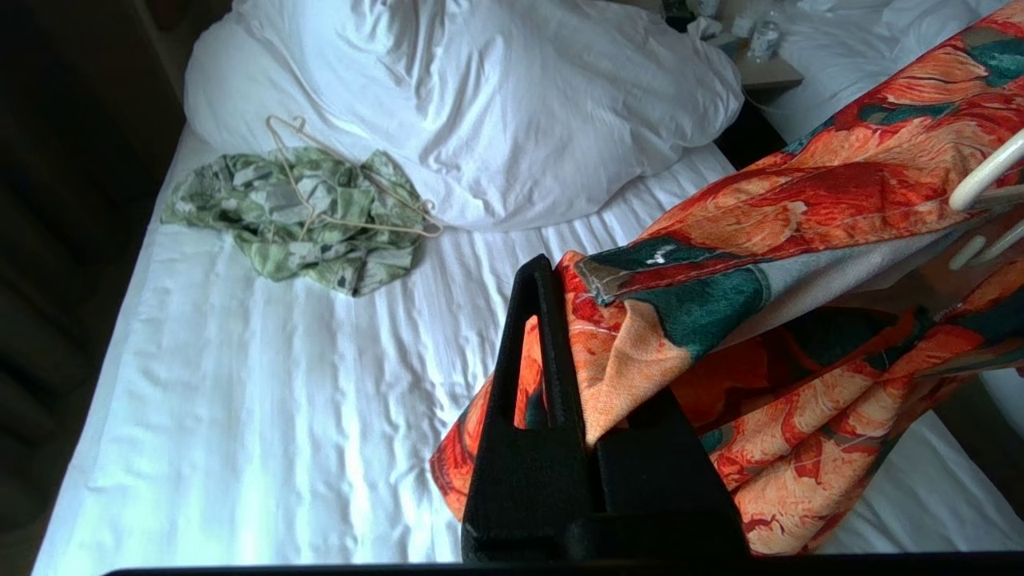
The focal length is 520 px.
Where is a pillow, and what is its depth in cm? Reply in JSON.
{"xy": [531, 102], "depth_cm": 85.3}
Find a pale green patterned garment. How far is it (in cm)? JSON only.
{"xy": [236, 197], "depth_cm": 90.9}
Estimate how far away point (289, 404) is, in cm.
71.2
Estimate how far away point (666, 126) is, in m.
0.970
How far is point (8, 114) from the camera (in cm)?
132.6
